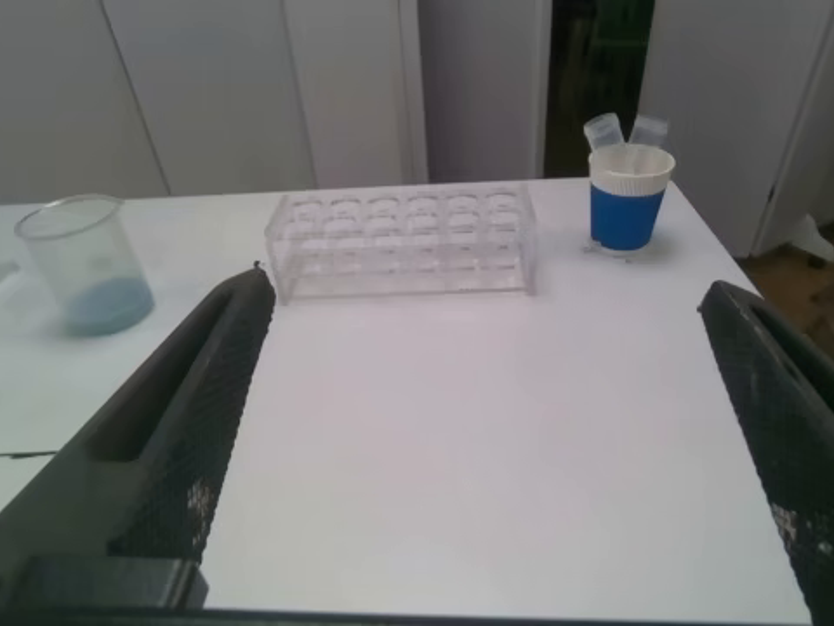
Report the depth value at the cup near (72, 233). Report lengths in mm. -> Looks like 449 millimetres.
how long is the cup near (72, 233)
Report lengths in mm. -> around 123 millimetres
